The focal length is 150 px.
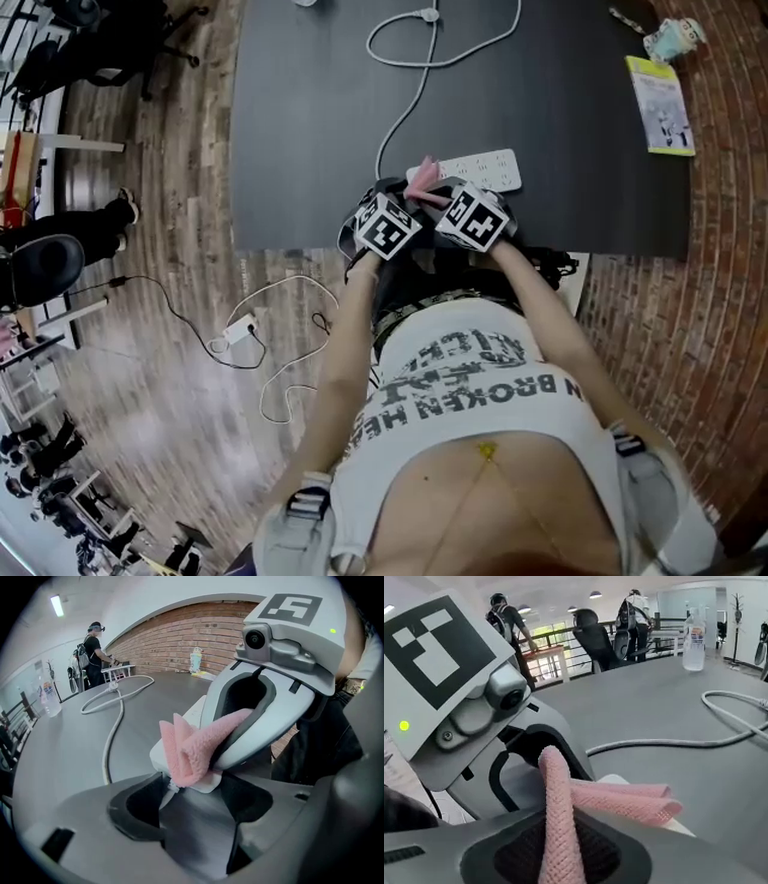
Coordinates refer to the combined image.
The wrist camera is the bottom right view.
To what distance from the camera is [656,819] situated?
0.109 metres

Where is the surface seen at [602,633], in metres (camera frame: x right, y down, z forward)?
(0.248, -0.860, 1.231)

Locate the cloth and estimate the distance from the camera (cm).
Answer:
(557, 836), 7.4 cm

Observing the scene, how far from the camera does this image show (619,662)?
153.7cm

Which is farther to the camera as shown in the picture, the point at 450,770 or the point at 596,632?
the point at 596,632

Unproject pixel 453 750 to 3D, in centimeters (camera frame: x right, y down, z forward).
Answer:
(-7.7, 1.3, 7.8)

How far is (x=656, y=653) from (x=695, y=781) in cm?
461.7

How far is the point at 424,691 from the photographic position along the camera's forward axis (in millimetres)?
54

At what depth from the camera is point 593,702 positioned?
0.344 metres

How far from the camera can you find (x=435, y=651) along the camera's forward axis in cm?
6.1

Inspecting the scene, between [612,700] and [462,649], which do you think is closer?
[462,649]

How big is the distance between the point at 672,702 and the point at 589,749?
0.216 metres

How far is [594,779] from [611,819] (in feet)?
0.237

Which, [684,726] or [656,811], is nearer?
[656,811]

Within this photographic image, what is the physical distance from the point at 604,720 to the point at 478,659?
8.97 inches

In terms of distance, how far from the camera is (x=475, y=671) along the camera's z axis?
80 mm

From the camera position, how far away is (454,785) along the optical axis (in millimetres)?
75

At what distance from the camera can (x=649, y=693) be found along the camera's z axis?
34.1 centimetres
